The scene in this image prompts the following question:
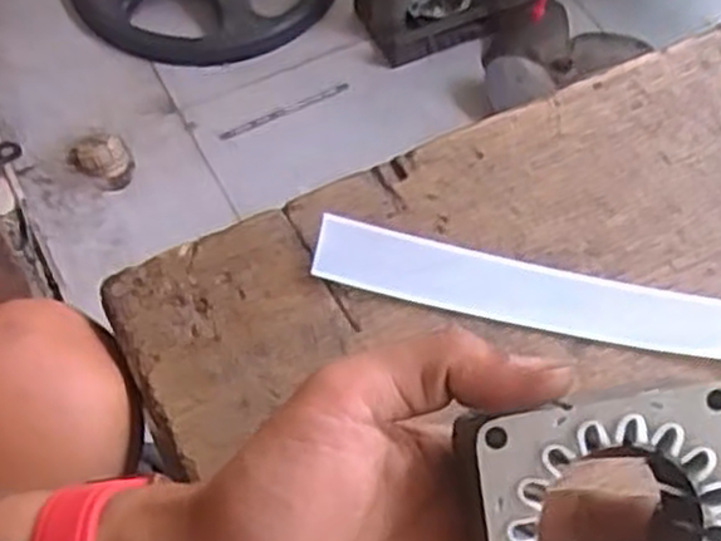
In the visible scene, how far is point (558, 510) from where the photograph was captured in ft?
0.985

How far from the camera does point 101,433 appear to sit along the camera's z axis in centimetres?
35.1

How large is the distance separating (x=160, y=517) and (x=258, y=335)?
0.135 metres

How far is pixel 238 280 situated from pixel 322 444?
0.562 feet

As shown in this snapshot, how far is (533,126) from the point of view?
0.451 m

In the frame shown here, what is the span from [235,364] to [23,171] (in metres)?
0.997

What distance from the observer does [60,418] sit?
34.5 cm

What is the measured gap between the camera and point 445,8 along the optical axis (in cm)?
144.5

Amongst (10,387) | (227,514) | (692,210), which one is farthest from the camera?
(692,210)

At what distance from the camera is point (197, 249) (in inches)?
15.97

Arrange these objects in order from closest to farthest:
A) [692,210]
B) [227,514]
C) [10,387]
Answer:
[227,514] → [10,387] → [692,210]

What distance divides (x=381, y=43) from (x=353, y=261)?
105.1 centimetres

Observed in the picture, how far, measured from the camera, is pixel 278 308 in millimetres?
393

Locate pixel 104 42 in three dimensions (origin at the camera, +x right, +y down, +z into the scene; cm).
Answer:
(-40.2, -35.3, 145.1)

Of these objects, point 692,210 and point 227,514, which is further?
point 692,210

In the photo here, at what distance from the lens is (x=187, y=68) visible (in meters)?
1.382

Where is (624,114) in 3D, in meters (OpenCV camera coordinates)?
(0.121, -0.070, 0.455)

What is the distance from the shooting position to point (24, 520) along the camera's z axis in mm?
272

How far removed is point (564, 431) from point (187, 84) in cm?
119.4

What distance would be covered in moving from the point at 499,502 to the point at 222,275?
19.0 cm

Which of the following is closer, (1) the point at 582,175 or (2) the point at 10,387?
(2) the point at 10,387

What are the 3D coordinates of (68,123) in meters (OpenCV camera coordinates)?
(-0.426, -0.211, 1.331)
